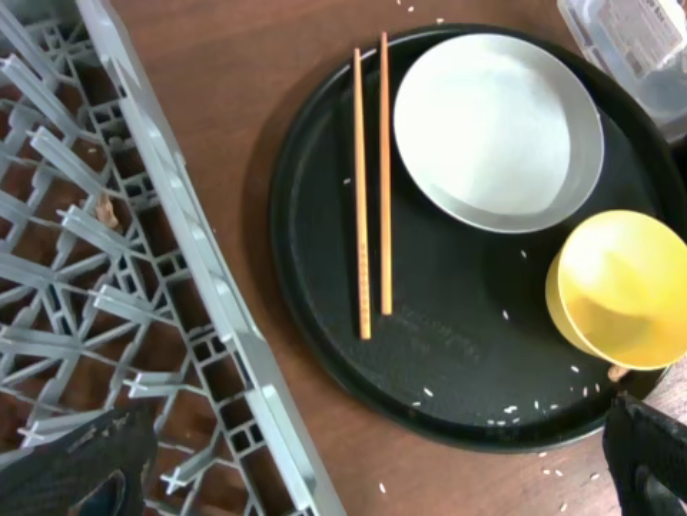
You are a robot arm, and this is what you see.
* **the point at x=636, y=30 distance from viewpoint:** 38 centimetres
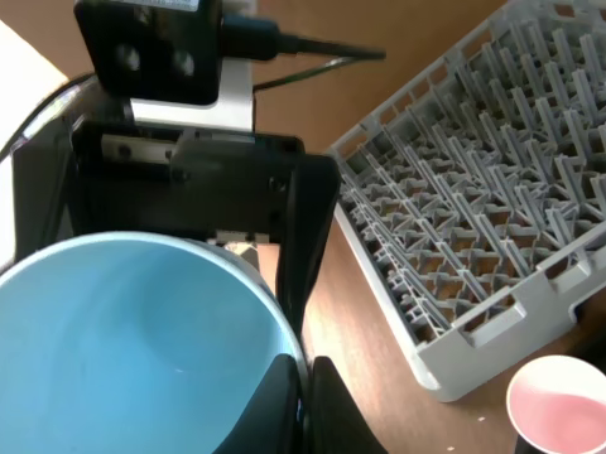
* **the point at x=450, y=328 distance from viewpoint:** 40 centimetres
